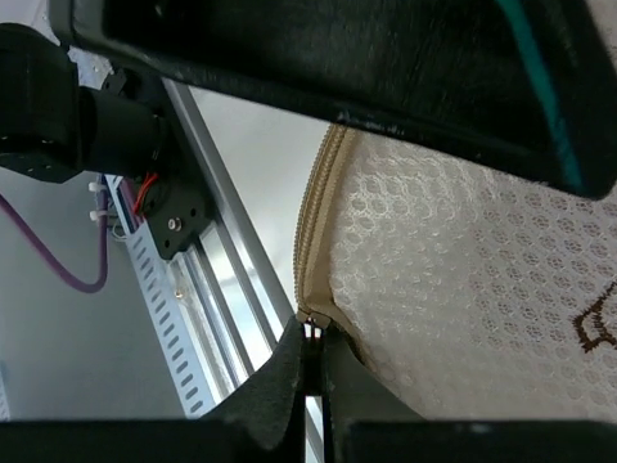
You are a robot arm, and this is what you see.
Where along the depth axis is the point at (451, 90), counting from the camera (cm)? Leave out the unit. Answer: 8.0
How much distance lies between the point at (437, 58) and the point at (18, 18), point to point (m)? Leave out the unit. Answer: 0.689
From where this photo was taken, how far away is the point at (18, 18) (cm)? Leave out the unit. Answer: 61.7
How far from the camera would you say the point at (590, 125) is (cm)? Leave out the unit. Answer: 7.6
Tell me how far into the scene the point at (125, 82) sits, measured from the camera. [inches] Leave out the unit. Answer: 17.5
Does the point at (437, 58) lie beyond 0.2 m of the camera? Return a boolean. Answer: false
